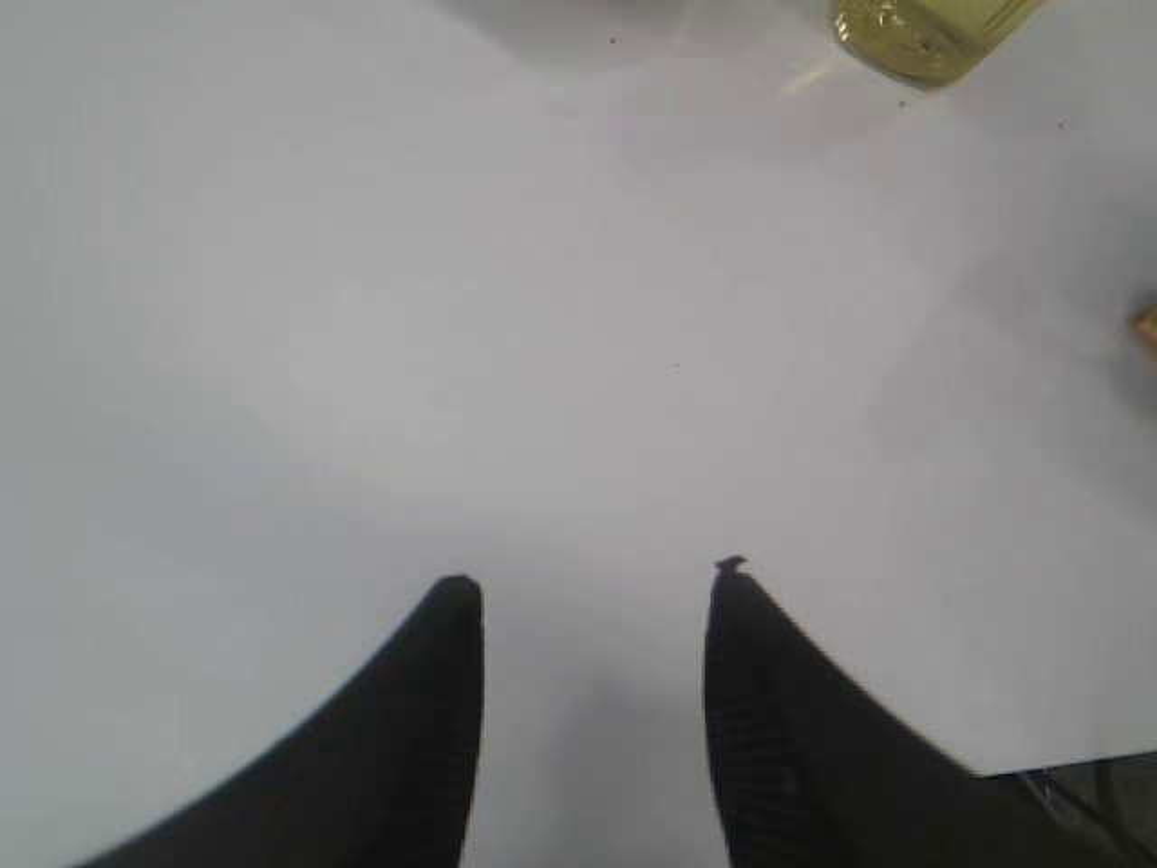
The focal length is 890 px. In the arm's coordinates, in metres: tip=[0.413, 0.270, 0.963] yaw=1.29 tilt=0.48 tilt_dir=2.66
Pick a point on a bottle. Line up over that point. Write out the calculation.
Bottle: at (926, 40)
Going straight down, the gripper lands at: (529, 551)
Error right in the picture ≈ 0.144 m
Error up in the picture ≈ 0.190 m
Picture right, in the arm's axes = (cos(yaw), sin(yaw)) = (cos(1.29), sin(1.29)) = (0.277, 0.961)
Picture up, in the arm's axes = (-sin(yaw), cos(yaw)) = (-0.961, 0.277)
Move = error right × picture right + error up × picture up = 0.144 × (0.277, 0.961) + 0.190 × (-0.961, 0.277) = (-0.143, 0.191) m
Goal = tip + move = (0.413, 0.270) + (-0.143, 0.191) = (0.270, 0.461) m
Length of the move = √((-0.143)² + 0.191²) = 0.239 m
Lined up to begin with (within 0.02 m)? 0.239 ≥ 0.02, so no
